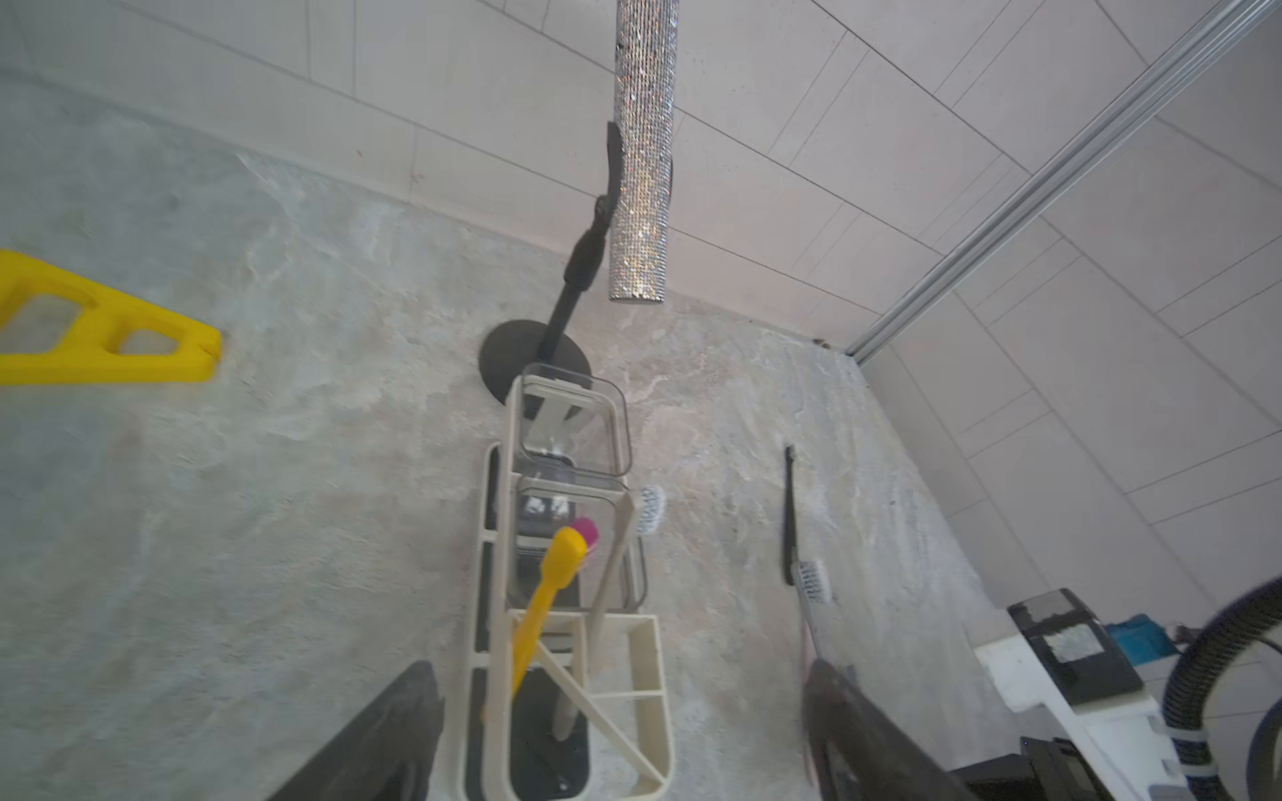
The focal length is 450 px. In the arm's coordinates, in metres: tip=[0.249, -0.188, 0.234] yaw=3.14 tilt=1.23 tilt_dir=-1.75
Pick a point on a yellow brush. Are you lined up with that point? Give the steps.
Yellow brush: at (548, 595)
Spot straight below the gripper: (439, 775)
Error right in the picture: about 0.007 m
Error up in the picture: about 0.043 m
Picture right, in the arm's axes = (cos(yaw), sin(yaw)) = (cos(3.14), sin(3.14)) = (-1.000, 0.002)
Picture up, in the arm's axes = (-sin(yaw), cos(yaw)) = (-0.002, -1.000)
Move = error right * picture right + error up * picture up = 0.007 * (-1.000, 0.002) + 0.043 * (-0.002, -1.000) = (-0.007, -0.043) m
Target = tip + move = (0.249, -0.188) + (-0.007, -0.043) = (0.242, -0.231) m
Distance to move = sqrt((-0.007)^2 + (-0.043)^2) = 0.044 m
Lined up (within 0.02 m)? 0.044 >= 0.02, so no
